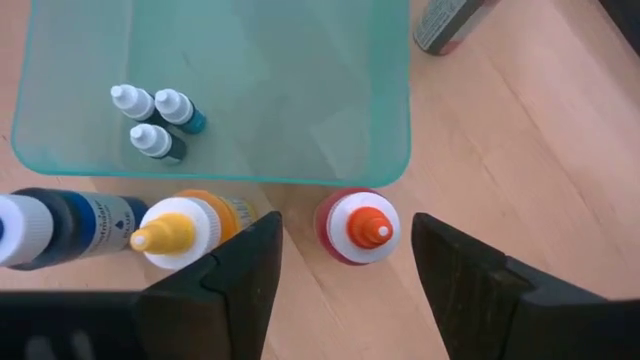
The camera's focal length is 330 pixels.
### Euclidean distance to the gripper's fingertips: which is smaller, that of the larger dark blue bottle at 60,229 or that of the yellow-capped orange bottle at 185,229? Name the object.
The yellow-capped orange bottle.

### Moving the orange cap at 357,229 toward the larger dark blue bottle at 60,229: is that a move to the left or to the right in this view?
Left.

